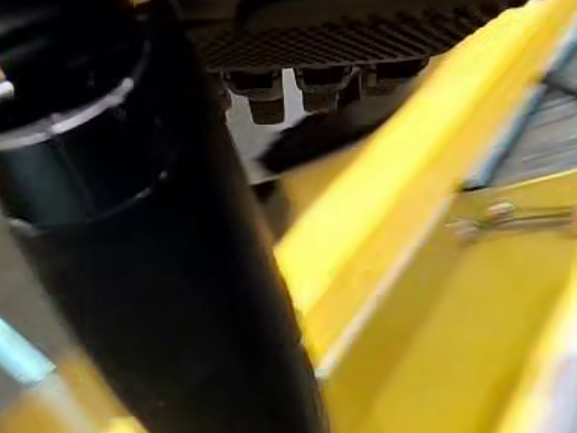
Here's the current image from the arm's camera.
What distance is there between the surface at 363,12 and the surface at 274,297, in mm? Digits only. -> 46
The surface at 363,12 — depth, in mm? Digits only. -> 66
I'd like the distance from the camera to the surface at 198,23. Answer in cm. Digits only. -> 6.7
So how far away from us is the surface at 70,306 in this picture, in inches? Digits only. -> 2.6
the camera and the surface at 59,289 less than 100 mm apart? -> yes
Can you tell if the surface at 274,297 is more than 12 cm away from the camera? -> no
